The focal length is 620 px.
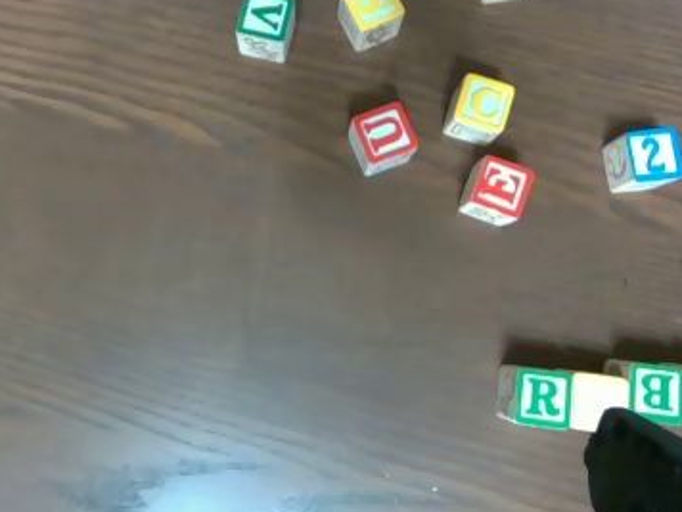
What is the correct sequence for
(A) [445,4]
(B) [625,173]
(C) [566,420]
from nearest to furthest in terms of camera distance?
1. (C) [566,420]
2. (B) [625,173]
3. (A) [445,4]

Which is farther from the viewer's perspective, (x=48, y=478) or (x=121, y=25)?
(x=121, y=25)

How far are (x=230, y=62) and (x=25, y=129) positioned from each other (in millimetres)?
138

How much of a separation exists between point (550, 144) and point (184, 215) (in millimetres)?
230

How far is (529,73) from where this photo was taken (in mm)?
399

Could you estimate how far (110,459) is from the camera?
35.8 cm

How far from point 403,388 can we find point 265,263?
109mm

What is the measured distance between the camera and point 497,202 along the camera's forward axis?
0.360 m

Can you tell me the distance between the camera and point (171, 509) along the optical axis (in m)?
0.358

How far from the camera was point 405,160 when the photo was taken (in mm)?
377

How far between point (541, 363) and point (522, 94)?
0.164 m

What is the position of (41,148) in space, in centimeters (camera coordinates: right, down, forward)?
(-19.0, -6.8, 37.5)

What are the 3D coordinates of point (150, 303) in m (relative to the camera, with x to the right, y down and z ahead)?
(-0.116, 0.029, 0.369)

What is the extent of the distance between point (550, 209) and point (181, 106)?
237 mm

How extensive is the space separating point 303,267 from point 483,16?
0.198m

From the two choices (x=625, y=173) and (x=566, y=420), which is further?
(x=625, y=173)

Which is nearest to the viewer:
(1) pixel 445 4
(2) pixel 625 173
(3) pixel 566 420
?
(3) pixel 566 420

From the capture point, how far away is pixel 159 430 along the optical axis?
0.362 metres

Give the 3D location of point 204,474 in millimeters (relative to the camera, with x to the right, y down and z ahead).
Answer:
(-80, 127, 361)

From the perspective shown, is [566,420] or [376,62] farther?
[376,62]

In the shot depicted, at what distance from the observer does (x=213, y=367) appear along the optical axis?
36.8cm

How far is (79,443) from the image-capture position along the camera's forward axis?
14.08 inches

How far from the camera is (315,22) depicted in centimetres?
39.5
